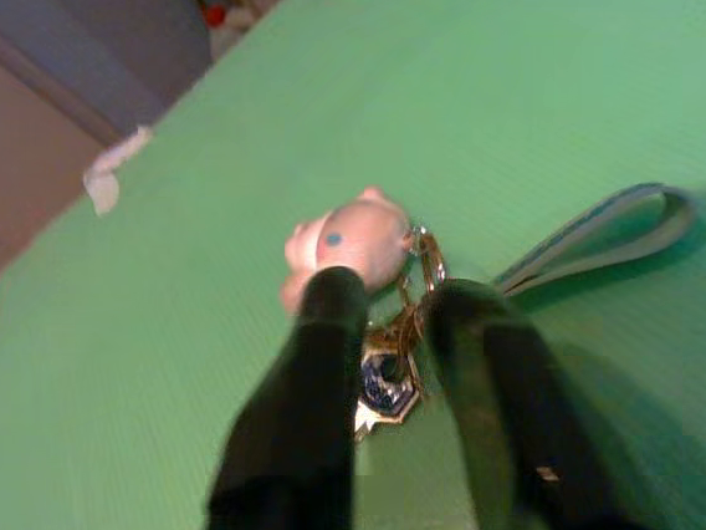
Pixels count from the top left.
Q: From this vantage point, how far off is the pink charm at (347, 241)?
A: The pink charm at (347, 241) sits about 13.6 centimeters away.
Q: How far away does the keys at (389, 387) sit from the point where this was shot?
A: Around 12.7 centimeters.
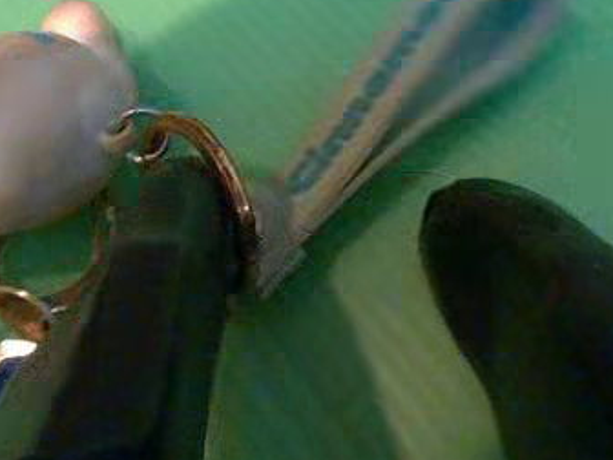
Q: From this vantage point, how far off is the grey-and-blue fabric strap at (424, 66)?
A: The grey-and-blue fabric strap at (424, 66) sits about 10.3 centimeters away.
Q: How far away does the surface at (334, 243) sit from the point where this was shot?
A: Around 10.4 centimeters.
